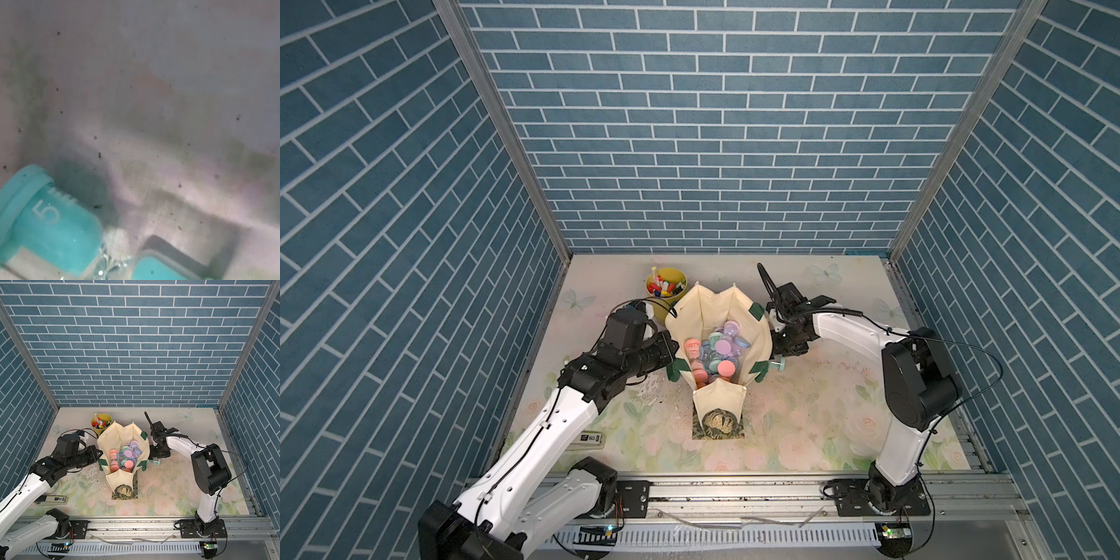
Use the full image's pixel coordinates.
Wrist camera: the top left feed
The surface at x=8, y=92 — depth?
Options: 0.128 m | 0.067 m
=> 0.128 m
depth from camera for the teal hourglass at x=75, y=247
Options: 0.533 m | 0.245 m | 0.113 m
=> 0.113 m
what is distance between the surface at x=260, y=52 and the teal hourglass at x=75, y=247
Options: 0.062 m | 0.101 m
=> 0.101 m
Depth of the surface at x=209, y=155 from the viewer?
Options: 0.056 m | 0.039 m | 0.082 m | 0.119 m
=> 0.119 m
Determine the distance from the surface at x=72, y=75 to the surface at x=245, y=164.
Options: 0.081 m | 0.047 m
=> 0.081 m
